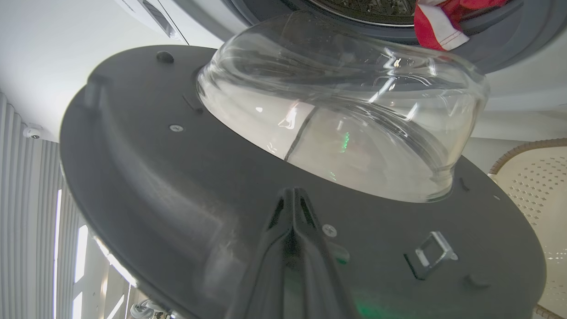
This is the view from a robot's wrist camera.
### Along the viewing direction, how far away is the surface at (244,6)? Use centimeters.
26.1 centimeters.

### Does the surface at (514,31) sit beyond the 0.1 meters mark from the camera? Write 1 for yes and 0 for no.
1

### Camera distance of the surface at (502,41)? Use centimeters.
24.6 centimeters.

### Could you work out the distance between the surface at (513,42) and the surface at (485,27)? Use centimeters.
4.6 centimeters.

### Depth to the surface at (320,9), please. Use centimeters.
35.0 centimeters.

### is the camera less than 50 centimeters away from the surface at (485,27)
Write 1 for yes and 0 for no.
1

